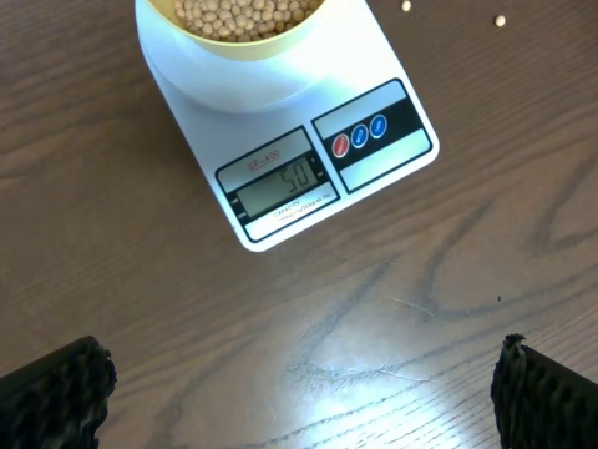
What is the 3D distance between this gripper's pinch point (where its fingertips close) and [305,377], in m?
0.198

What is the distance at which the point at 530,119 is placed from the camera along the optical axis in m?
0.291

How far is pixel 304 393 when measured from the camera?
11.00 inches

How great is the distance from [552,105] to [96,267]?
0.350 m

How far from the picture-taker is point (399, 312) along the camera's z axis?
0.927ft

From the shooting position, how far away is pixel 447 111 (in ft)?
0.957

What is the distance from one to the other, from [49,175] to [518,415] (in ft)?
1.036

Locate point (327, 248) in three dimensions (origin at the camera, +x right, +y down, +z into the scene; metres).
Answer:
(0.020, 0.017, 0.286)

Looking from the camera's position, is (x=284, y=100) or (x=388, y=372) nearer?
(x=284, y=100)

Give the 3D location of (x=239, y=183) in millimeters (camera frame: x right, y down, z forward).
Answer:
(-39, -27, 270)

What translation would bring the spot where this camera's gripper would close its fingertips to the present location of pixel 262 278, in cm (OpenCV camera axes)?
(-2.7, 0.4, 19.0)

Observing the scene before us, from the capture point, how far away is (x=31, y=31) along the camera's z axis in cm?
30.0

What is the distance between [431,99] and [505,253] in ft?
0.405

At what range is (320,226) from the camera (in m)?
0.288

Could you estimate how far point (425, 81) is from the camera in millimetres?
293

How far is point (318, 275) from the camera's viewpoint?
0.935 feet

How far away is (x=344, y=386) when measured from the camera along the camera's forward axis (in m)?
0.279

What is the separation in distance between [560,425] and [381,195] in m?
0.222

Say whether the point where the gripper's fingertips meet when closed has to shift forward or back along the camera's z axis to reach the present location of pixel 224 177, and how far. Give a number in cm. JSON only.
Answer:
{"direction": "forward", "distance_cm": 17.4}

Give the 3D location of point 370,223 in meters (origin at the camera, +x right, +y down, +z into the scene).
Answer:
(0.051, 0.000, 0.287)

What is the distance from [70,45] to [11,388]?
11.94 inches

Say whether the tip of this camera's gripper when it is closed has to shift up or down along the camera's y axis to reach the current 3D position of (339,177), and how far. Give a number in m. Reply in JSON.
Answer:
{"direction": "up", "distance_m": 0.065}

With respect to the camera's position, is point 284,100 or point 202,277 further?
point 202,277

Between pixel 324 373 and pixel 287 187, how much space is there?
5.15 inches
